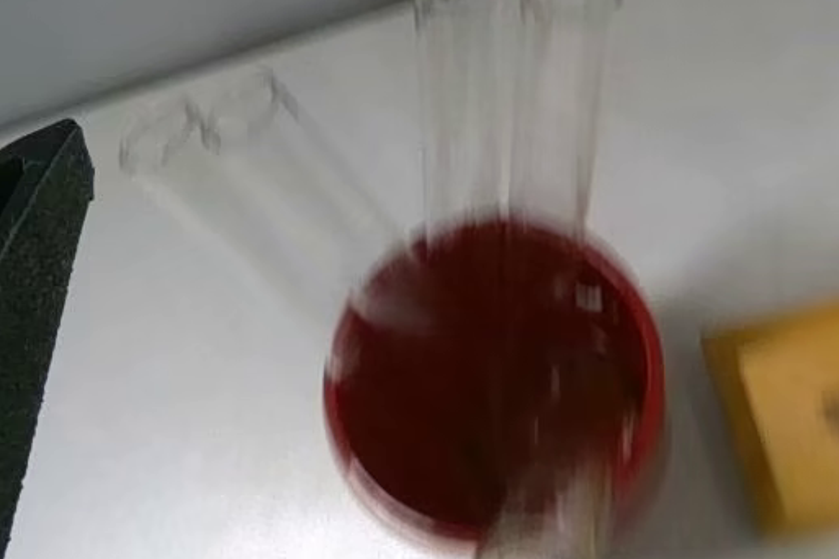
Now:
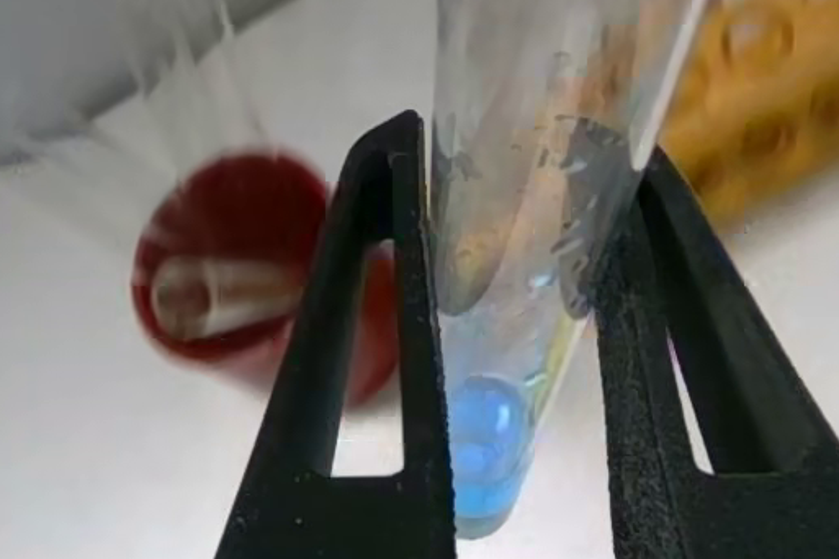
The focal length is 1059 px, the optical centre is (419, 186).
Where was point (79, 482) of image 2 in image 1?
[163, 549]
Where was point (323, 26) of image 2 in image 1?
[582, 17]
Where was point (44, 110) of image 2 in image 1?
[195, 38]
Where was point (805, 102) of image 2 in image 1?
out of view
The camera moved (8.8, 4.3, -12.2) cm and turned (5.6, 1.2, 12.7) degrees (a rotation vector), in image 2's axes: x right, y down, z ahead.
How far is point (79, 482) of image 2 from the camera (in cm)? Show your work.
Match in image 1: (163, 549)
Lens distortion: small
Corrected for the turn = (163, 549) rotated by (-5.6, -1.2, -12.7) degrees = (230, 723)
Disparity in y = 723 - 482 = 241 px
Pixels from centre = 723 - 186 = 537 px
Depth = (focal length * move down - pixels from centre * move ahead) / disparity = (1059 * 4.3 - 537 * (-12.2)) / 241 = (4553.7 - (-6551.4)) / 241 = 11105.1 / 241 = 46.1 cm
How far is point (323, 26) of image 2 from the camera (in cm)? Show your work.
Match in image 1: (582, 17)
Lens distortion: small
Corrected for the turn = (582, 17) rotated by (-5.6, -1.2, -12.7) degrees = (529, 93)
Disparity in x = 529 - 323 = 206 px
Pixels from centre = 529 - 419 = 110 px
Depth = (focal length * move right - pixels from centre * move ahead) / disparity = (1059 * 8.8 - 110 * (-12.2)) / 206 = (9319.2 - (-1342)) / 206 = 10661.2 / 206 = 51.8 cm
